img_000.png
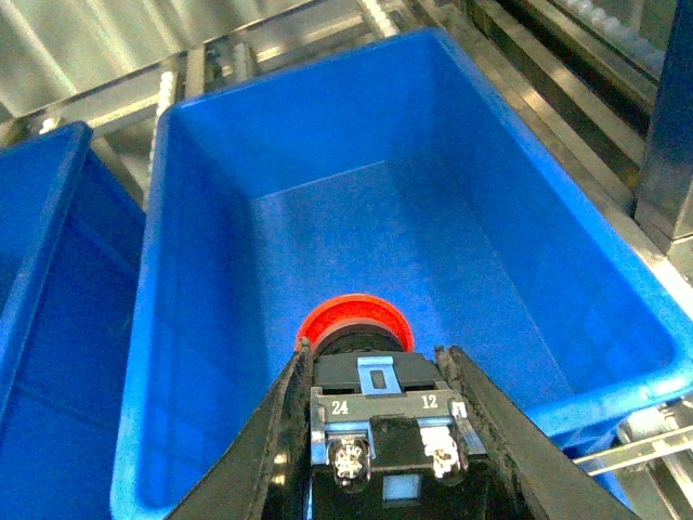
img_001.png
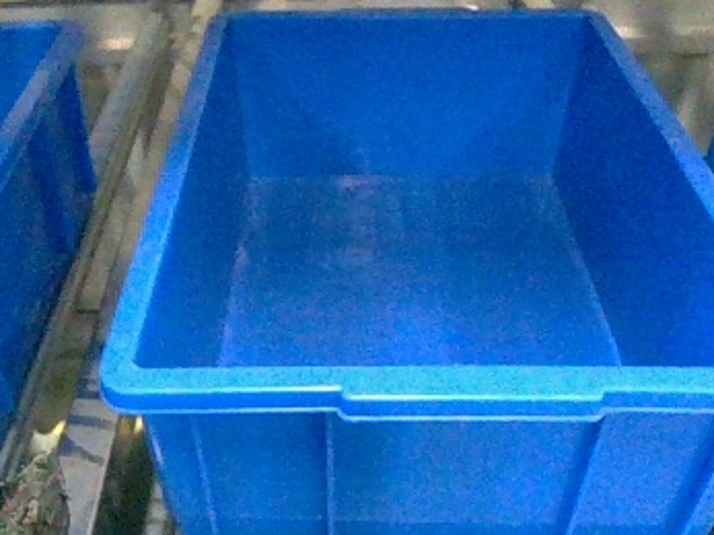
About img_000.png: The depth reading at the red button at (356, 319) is 4.7 inches.
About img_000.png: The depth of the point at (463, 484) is 2.7 inches.
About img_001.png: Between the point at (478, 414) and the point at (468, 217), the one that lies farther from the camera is the point at (468, 217).
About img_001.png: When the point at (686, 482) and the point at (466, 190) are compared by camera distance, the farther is the point at (466, 190).
